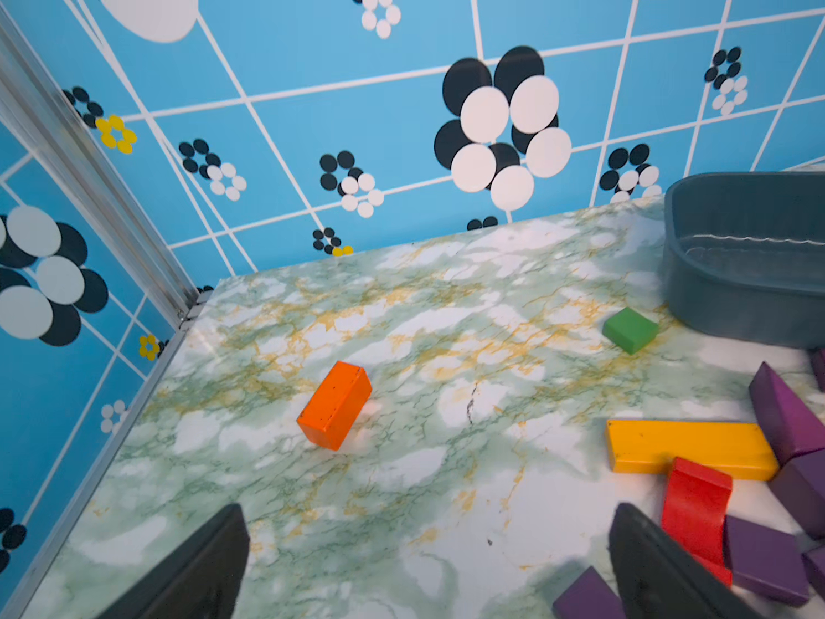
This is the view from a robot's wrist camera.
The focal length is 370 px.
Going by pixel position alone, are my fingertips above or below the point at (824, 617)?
The fingertips appear above the point at (824, 617) in the photo.
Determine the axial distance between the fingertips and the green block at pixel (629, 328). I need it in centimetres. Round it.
21 centimetres or so.
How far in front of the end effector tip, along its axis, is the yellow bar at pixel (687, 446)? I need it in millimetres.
Close to 114 millimetres.
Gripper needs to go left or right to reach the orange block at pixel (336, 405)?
The answer is left.
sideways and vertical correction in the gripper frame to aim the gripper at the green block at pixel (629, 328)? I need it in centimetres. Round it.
In the gripper's own frame, pointing the fingers straight at the green block at pixel (629, 328) calls for a shift of 18 centimetres to the right and 7 centimetres down.
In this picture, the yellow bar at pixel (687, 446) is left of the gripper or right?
For the yellow bar at pixel (687, 446), it's right.
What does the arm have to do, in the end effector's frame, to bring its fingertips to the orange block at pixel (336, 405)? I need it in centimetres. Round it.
It's 6 centimetres to the left, 10 centimetres down and 17 centimetres forward.
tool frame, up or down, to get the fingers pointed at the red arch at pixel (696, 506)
In gripper coordinates, pointing straight at the red arch at pixel (696, 506) requires the gripper to move down.
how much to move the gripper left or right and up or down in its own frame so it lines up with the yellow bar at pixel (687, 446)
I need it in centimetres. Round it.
The sideways and vertical offset from the gripper's axis to the yellow bar at pixel (687, 446) is 17 centimetres to the right and 9 centimetres down.
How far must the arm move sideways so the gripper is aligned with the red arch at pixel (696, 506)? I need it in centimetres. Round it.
Maybe 16 centimetres to the right.
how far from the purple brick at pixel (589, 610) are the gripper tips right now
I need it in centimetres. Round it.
Around 16 centimetres, I'd say.
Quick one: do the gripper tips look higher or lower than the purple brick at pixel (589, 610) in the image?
The gripper tips are higher in the image.
